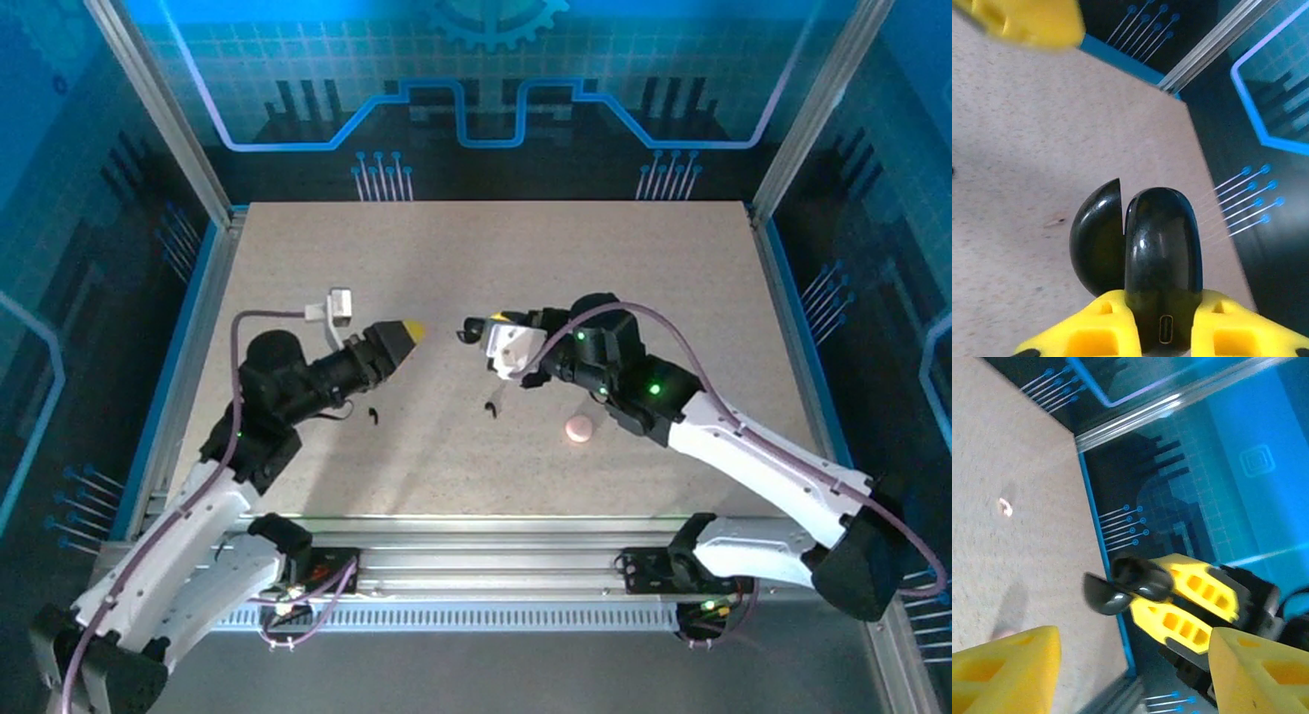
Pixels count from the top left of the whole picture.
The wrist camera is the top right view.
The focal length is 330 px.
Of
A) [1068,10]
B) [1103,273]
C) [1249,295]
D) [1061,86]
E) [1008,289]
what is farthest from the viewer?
[1249,295]

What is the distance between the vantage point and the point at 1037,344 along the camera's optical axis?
6.5cm

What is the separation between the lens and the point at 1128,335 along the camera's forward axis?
6.8 cm

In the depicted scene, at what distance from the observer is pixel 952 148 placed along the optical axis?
1.289 ft

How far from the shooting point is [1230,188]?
69.9 centimetres

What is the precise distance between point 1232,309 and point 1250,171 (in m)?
0.64

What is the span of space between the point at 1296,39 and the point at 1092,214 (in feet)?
2.31

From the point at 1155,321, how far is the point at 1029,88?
1.637ft

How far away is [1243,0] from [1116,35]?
11.47 inches

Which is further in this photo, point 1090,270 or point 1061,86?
point 1061,86

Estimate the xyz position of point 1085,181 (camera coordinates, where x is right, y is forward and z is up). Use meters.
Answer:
(-0.065, 0.494, -0.005)

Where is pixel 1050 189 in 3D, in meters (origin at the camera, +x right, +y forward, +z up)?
(-0.105, 0.447, -0.015)

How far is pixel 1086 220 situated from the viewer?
0.10 m

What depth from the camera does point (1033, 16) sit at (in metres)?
0.12

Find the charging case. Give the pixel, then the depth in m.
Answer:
(1162, 267), 0.076 m

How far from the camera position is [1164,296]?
76 millimetres

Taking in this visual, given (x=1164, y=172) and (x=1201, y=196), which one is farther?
(x=1201, y=196)

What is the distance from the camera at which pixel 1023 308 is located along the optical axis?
34.8cm
